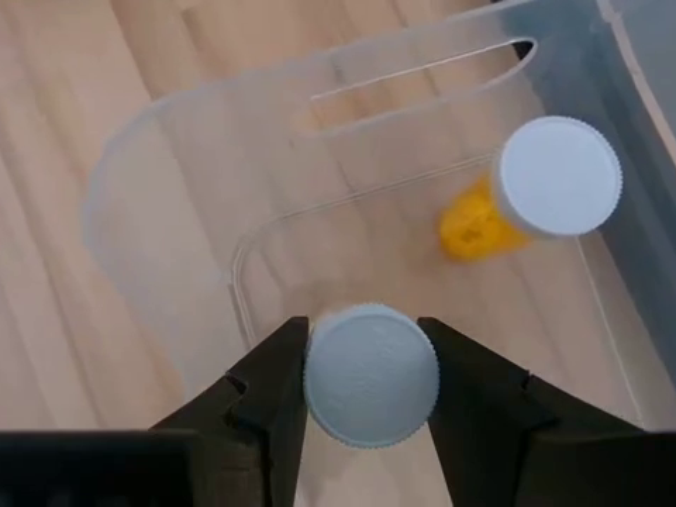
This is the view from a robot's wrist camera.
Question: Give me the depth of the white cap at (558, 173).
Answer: 91 mm

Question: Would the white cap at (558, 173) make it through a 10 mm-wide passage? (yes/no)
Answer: No

